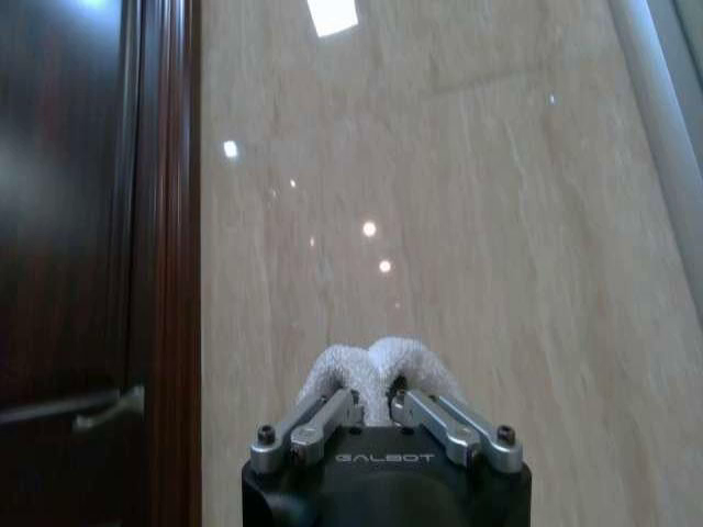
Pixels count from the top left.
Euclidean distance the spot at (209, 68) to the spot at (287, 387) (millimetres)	373
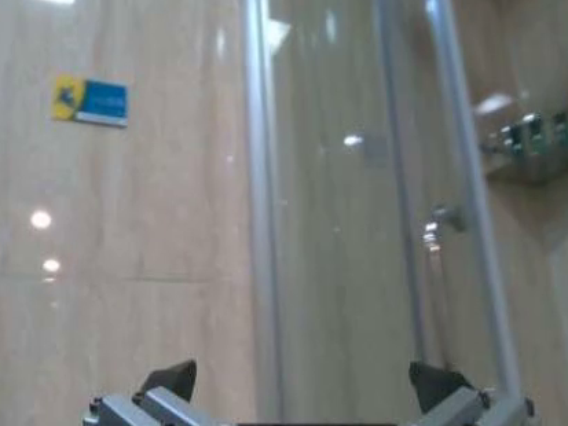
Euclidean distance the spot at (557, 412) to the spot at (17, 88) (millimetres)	1210
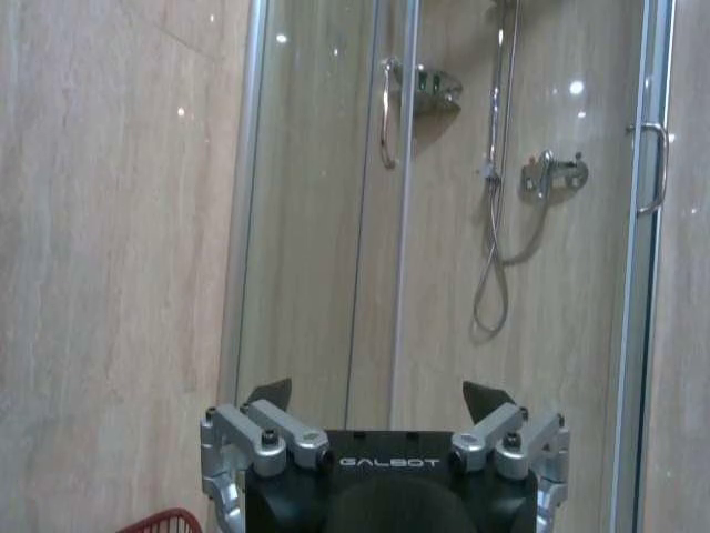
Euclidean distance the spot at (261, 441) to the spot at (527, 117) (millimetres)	1377
